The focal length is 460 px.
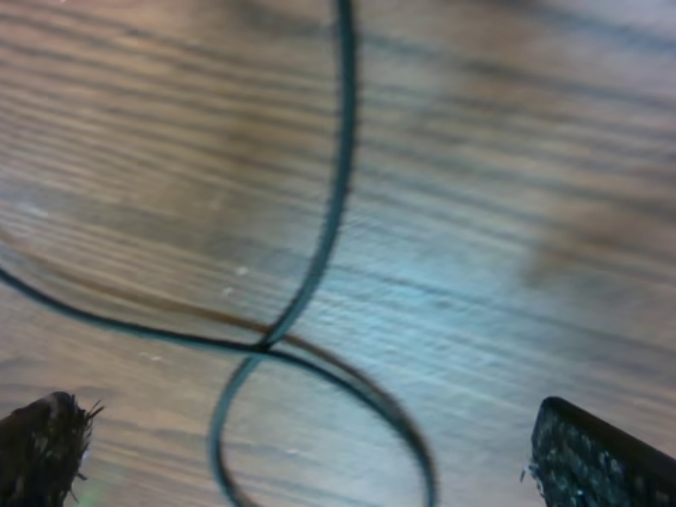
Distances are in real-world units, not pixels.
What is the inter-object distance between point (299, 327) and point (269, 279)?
19 millimetres

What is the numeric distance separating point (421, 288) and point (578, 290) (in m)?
0.039

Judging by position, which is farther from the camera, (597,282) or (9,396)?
(9,396)

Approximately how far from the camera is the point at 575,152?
10.3 cm

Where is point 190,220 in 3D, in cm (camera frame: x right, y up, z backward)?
(-4.5, 1.0, -13.8)

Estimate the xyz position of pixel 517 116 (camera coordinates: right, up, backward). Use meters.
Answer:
(0.039, 0.030, -0.102)

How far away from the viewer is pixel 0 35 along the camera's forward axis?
12.5 centimetres

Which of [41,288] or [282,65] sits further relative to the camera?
[41,288]

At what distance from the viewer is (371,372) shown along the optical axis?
14.8 cm

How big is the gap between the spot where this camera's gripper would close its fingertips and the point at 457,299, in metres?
0.055

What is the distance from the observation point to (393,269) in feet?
0.421

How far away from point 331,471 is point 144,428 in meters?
0.087

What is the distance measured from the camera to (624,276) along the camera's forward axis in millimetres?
113

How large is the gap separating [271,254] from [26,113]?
8.8 cm

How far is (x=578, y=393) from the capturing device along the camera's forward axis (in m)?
0.131

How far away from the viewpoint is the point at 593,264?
4.45 inches

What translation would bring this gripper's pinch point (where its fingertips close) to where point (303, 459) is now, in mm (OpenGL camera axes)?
(-8, -46, -83)

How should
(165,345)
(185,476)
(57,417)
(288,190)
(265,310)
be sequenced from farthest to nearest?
(185,476) → (165,345) → (265,310) → (288,190) → (57,417)

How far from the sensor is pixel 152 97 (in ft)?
0.402

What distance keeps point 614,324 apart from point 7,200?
0.195 meters

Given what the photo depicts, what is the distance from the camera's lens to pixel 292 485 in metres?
0.188

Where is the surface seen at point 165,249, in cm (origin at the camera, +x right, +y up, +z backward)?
(-5.7, 0.1, -14.7)

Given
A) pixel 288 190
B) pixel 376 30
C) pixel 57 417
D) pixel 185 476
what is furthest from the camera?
pixel 185 476

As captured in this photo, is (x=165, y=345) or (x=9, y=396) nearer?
(x=165, y=345)

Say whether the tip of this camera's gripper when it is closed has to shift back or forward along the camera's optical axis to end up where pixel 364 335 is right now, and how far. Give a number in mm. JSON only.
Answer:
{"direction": "forward", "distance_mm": 47}

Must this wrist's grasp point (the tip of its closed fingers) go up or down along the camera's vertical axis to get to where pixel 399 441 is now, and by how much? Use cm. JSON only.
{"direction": "down", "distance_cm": 3.1}

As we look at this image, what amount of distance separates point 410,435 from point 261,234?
0.085 meters
